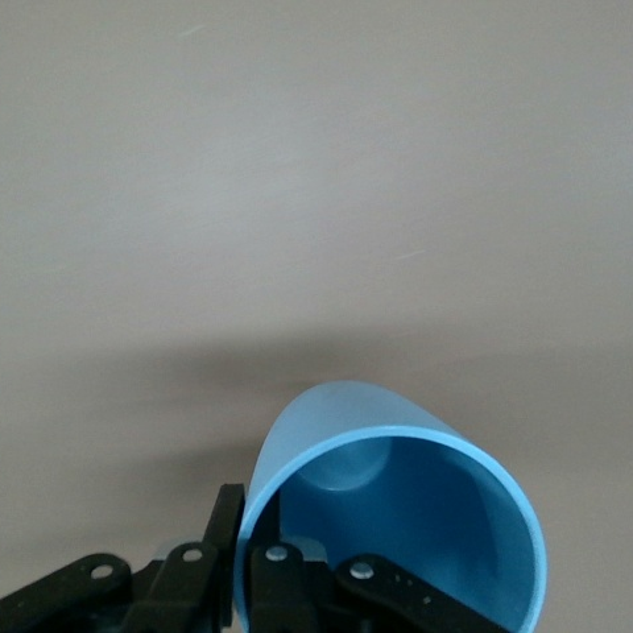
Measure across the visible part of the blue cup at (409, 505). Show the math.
True span ≈ 6.9 cm
Endpoints: (247, 505), (532, 506)
Apparent span = √((532 − 247)² + (506 − 505)²) = 285 px
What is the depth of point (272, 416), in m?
0.277
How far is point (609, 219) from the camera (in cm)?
26.6
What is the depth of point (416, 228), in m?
0.265
